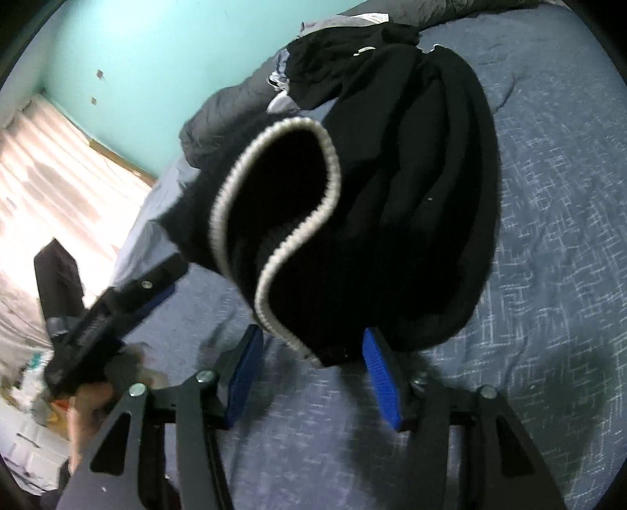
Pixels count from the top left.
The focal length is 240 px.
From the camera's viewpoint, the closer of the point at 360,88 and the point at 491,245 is the point at 491,245.
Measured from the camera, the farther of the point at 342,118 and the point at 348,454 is the point at 342,118.
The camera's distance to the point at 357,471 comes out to 10.3 cm.
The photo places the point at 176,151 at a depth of 139.4 cm.
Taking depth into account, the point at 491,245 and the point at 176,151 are 188.8 cm apart.
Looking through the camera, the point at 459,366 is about 10.8 cm away.
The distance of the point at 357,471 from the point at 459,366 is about 8.5 cm.
